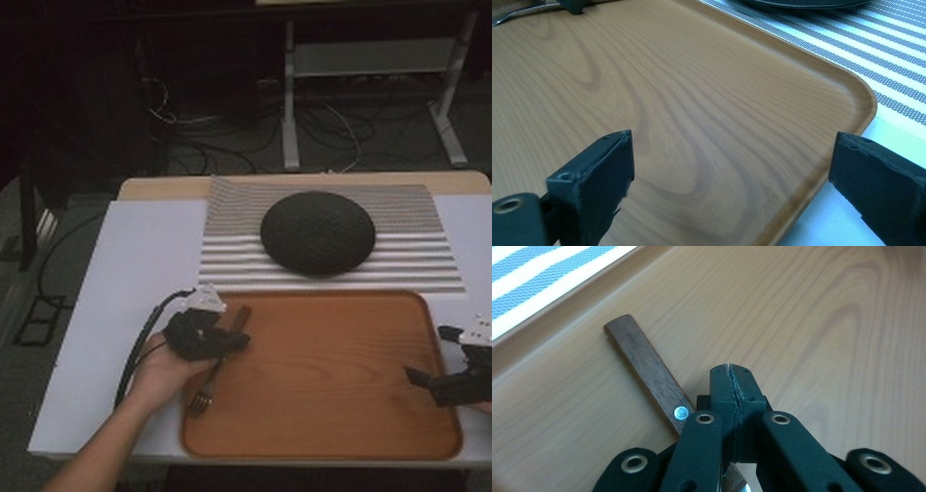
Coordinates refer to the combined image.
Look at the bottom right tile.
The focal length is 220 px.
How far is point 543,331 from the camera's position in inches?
4.33

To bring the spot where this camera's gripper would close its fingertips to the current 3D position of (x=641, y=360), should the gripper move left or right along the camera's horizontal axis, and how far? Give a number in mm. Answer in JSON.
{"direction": "left", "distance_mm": 43}

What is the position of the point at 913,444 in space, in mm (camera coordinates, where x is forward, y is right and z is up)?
(123, 114, -42)

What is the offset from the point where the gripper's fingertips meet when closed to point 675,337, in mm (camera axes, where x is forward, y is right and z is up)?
(14, -29, 25)

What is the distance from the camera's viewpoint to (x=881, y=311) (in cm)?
17.4

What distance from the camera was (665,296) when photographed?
0.140 m

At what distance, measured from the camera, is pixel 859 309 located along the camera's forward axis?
0.170m

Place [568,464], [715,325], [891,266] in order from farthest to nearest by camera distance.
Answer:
[891,266]
[715,325]
[568,464]

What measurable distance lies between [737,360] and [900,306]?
0.521 ft

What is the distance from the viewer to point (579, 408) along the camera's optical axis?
100 millimetres

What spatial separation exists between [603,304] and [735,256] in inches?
4.14

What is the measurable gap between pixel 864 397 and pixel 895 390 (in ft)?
0.084

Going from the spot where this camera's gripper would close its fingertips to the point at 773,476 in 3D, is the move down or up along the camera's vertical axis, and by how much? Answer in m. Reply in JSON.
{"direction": "down", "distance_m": 0.024}

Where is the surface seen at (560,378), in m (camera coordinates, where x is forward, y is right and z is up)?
(0.105, -0.070, -0.005)

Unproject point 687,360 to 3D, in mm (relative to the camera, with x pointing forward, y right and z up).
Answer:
(122, -12, 4)

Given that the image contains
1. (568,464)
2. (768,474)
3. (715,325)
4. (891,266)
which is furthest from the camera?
(891,266)

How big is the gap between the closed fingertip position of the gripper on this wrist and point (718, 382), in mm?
27

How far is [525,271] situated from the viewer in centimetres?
13.4

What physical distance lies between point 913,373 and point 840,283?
85 millimetres

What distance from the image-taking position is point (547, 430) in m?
0.094

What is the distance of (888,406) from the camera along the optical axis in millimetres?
132

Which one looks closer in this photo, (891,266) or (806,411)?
(806,411)

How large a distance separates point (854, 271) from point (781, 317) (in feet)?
0.335

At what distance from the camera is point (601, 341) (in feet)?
0.386

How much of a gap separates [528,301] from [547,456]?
0.294ft

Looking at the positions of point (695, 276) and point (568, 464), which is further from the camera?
point (695, 276)
